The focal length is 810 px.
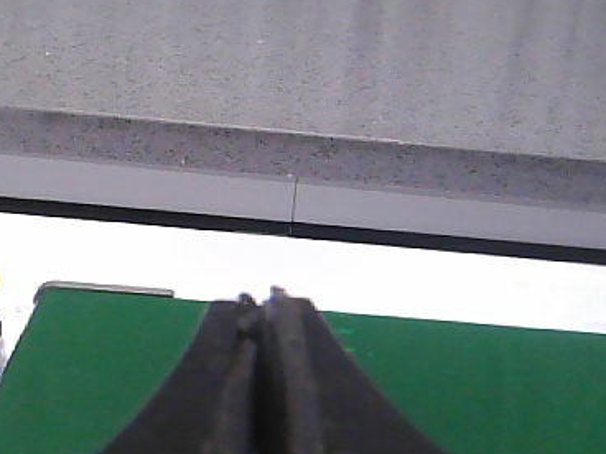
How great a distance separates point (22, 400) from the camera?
39.1 centimetres

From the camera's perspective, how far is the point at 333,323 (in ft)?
1.51

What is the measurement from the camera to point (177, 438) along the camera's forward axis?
3.13 inches

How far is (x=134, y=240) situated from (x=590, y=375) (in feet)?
1.12

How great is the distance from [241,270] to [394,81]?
223 millimetres

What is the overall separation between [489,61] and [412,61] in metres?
0.08

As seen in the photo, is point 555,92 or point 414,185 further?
point 555,92

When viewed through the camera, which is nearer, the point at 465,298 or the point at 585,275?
the point at 465,298

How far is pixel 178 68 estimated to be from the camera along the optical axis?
0.68 meters

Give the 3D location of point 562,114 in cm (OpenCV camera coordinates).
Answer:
(21.1, -9.3, 66.9)

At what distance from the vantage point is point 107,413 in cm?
39.0

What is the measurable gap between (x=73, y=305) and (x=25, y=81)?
0.846 feet

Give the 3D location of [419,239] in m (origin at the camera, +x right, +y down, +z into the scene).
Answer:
(0.094, 0.010, 0.663)

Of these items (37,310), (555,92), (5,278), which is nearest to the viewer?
(37,310)

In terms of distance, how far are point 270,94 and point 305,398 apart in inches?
22.74

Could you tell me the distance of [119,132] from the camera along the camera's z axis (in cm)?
60.3

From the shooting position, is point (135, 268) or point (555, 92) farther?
point (555, 92)

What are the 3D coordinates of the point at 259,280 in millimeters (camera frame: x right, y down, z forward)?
(-32, 39, 600)

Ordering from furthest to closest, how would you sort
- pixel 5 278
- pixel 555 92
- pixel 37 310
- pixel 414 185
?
pixel 555 92 > pixel 414 185 > pixel 5 278 > pixel 37 310

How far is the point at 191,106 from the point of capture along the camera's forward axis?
2.035 ft

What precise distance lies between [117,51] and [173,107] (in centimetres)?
12.6

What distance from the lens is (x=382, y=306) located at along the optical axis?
0.59 meters

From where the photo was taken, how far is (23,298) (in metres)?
0.56
